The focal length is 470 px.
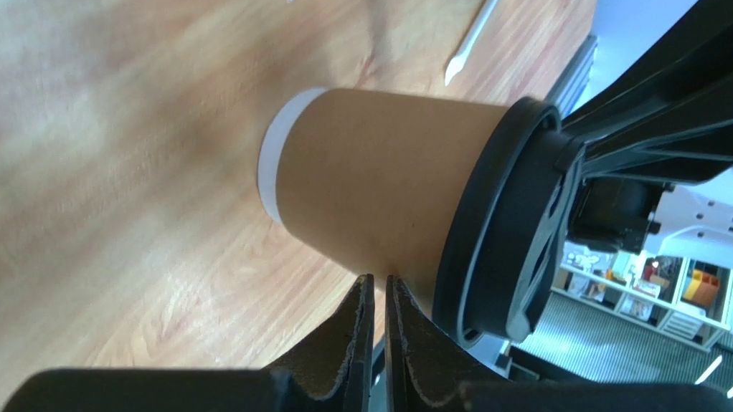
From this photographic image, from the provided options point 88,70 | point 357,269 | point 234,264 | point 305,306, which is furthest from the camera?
point 305,306

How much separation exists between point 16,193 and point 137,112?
3.6 cm

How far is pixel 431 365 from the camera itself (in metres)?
0.077

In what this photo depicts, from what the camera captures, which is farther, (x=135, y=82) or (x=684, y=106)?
(x=684, y=106)

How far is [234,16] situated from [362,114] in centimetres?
5.0

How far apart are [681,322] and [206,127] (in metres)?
4.825

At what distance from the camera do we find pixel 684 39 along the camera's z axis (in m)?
0.195

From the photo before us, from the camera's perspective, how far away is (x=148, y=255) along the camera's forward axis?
0.492ft

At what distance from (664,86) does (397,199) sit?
15.0 centimetres

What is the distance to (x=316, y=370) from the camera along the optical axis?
75mm

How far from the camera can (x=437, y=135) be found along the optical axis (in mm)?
143

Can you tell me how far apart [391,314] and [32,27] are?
103 mm

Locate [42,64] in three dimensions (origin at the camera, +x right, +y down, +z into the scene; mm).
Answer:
(-74, -32, 110)

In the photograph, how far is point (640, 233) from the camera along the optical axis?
45.1cm

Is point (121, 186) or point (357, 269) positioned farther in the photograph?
point (357, 269)

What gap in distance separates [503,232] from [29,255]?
0.405ft

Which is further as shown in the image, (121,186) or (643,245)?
(643,245)

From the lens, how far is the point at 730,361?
370.0cm

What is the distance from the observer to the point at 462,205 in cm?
12.7

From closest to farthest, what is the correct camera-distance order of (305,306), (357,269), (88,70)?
(88,70) < (357,269) < (305,306)

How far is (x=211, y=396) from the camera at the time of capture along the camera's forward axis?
0.106 feet

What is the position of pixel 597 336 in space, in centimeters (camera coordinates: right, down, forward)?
(209.6, 118.1, 406.9)

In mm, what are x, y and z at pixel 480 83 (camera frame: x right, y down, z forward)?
(85, -91, 349)
